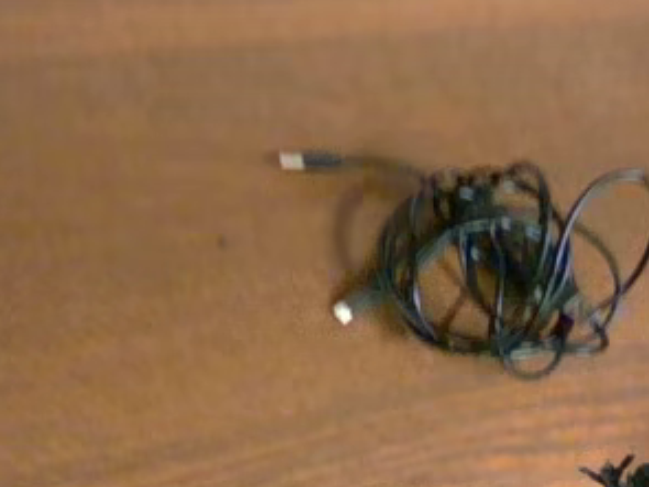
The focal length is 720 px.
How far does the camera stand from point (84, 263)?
36.3 cm

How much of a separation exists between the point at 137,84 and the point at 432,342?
22.3 cm

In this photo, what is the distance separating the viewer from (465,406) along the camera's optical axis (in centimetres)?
36.7

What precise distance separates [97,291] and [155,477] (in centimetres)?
9.6

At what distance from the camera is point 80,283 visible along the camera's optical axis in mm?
358

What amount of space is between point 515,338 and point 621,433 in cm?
7.5

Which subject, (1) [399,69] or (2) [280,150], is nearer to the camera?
(2) [280,150]

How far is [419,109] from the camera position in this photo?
440 millimetres

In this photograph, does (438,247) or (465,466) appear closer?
(465,466)

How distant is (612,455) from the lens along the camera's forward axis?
0.370 meters

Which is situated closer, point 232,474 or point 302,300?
point 232,474

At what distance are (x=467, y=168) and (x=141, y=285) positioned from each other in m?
0.201

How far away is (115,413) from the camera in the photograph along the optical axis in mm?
335

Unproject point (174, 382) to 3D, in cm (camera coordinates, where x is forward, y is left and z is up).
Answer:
(34.6, 7.3, -6.7)

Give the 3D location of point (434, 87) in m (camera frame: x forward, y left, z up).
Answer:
(0.450, -0.068, 0.098)

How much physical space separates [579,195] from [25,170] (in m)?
0.319

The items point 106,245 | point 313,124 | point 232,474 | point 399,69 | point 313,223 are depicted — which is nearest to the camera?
point 232,474

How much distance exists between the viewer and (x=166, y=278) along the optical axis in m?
0.367

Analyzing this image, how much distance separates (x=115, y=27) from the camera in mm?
427

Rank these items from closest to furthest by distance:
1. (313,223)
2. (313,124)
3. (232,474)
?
1. (232,474)
2. (313,223)
3. (313,124)

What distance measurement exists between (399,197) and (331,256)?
5.7 cm

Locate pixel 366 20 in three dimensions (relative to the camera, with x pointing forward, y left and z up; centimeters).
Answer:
(46.3, -2.6, 14.4)

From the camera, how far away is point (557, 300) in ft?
1.233
